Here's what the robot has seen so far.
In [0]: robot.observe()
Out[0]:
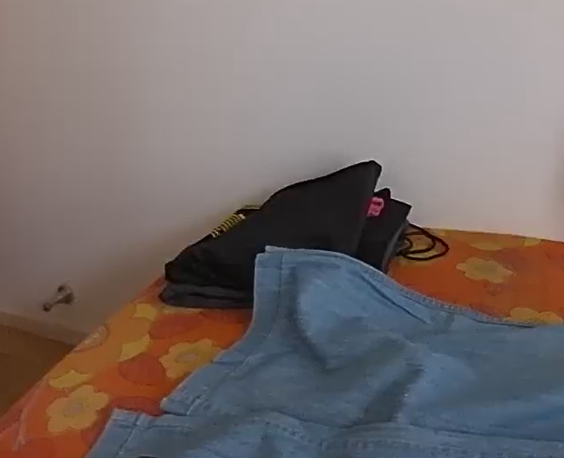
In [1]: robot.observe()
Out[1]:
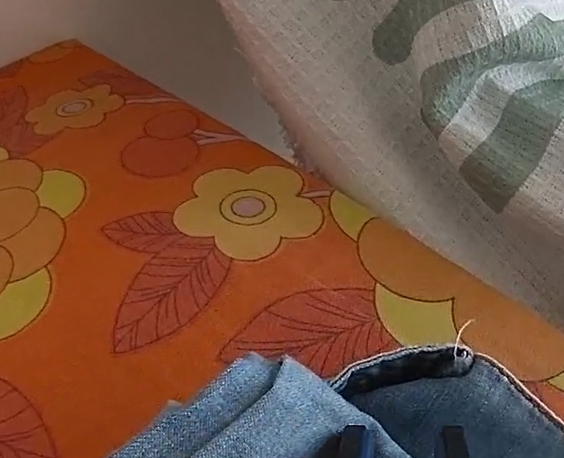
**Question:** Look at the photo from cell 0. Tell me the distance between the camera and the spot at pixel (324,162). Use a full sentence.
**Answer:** From the lens, the spot at pixel (324,162) is about 31.2 inches away.

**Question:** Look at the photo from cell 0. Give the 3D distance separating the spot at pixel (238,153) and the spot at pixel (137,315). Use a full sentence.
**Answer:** Measured in 3D, the distance from the spot at pixel (238,153) to the spot at pixel (137,315) is 13.0 inches.

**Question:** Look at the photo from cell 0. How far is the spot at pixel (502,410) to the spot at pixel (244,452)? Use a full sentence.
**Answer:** The spot at pixel (502,410) and the spot at pixel (244,452) sit about 7.8 inches from each other.

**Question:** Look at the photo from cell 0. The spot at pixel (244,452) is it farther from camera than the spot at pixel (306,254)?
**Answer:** nope

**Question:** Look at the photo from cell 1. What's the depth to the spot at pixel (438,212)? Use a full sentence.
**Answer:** The spot at pixel (438,212) is at a depth of 10.0 inches.

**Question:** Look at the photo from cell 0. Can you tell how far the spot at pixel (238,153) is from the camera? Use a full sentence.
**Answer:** The spot at pixel (238,153) appears at a camera distance of 33.3 inches.

